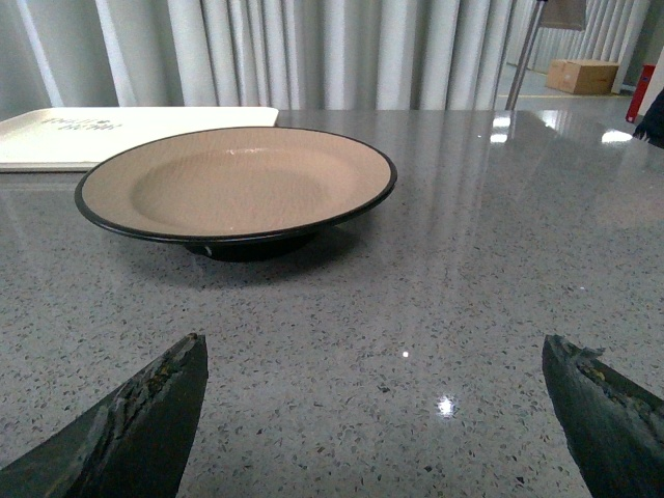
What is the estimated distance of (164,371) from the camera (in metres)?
0.082

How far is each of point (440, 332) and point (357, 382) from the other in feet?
0.192

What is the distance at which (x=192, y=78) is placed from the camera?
67.4cm

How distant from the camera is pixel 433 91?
71.1cm

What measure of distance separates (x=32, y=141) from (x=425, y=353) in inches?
22.25

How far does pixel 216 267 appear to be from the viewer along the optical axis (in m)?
0.275

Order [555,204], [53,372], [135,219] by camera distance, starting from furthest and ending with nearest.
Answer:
[555,204] → [135,219] → [53,372]

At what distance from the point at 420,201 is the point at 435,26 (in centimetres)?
44.1

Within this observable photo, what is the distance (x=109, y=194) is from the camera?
0.916 ft

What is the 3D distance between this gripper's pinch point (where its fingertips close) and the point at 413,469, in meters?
0.083

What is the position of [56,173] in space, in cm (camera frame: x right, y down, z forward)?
(-29.0, -8.5, 43.1)

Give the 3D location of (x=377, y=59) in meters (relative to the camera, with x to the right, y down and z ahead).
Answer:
(0.076, -0.331, 0.699)

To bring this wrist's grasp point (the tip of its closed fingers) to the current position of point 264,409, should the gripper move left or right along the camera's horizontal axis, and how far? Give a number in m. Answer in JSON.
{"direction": "left", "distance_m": 0.037}

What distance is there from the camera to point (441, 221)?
1.118 feet

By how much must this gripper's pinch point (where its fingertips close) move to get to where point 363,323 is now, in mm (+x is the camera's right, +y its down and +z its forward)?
(9, 16, 127)

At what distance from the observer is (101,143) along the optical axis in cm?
51.7

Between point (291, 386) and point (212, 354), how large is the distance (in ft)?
0.151

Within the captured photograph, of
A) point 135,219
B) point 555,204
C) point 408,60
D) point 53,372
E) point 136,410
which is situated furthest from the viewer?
point 408,60

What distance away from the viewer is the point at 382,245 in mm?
304

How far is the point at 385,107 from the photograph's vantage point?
0.724 m

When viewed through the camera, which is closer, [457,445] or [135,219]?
[457,445]

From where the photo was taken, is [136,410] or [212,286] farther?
[212,286]

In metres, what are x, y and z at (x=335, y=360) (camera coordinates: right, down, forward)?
(0.002, 0.052, 0.203)

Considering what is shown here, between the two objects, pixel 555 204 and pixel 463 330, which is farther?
pixel 555 204

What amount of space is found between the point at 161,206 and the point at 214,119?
0.353 m

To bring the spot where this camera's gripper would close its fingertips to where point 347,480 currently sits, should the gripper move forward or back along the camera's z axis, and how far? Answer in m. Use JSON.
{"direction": "forward", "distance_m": 0.050}

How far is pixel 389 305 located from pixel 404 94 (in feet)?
1.857
